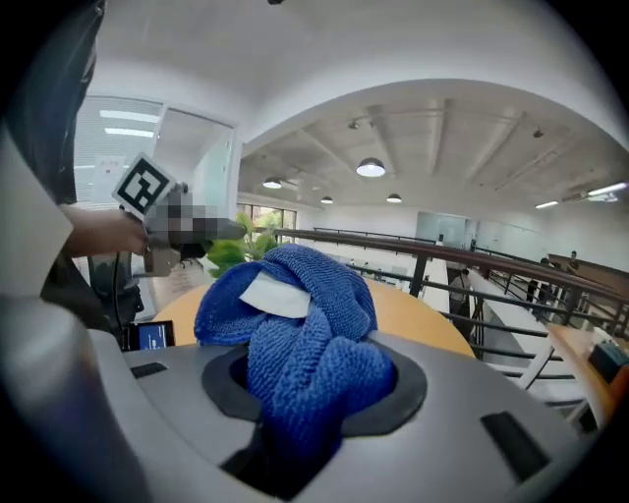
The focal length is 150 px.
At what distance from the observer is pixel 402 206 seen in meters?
5.560

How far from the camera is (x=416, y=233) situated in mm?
5530

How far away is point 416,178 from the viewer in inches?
196.04

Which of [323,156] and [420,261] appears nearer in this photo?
[420,261]

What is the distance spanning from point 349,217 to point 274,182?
409.1 centimetres

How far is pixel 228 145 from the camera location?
154.8cm

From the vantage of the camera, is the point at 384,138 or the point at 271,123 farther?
the point at 384,138

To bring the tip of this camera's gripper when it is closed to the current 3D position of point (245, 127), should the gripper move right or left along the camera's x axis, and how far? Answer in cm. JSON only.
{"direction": "left", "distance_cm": 96.9}

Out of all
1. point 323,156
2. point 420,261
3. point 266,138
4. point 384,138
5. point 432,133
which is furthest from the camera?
point 323,156

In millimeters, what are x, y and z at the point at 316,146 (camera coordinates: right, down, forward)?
(35, -3103, 3839)

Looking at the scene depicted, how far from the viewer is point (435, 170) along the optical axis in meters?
4.131

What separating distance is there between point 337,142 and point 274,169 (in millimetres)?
2454

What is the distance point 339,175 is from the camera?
563.1cm

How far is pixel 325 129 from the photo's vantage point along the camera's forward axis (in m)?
3.100

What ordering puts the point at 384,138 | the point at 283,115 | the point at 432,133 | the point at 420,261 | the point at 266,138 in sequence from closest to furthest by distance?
the point at 420,261, the point at 283,115, the point at 266,138, the point at 432,133, the point at 384,138

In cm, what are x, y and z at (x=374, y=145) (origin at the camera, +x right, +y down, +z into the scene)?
(172.1, -310.2, 362.3)

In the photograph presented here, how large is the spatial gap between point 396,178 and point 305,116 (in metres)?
5.790

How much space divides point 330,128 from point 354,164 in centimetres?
216.3

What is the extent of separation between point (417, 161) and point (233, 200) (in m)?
5.641

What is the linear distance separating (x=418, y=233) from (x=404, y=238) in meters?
0.663

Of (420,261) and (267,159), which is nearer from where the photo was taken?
(420,261)

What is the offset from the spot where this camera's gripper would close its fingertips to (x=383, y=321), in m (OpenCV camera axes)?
(0.240, 0.186, 0.351)

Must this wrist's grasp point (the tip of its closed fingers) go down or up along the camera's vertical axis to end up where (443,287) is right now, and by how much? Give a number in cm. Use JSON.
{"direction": "down", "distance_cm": 16.4}

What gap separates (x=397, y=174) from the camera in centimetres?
524.0

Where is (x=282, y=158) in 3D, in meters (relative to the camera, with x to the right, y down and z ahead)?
(-1.132, -3.196, 4.522)

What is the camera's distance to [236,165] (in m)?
1.660

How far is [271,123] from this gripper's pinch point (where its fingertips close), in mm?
2020
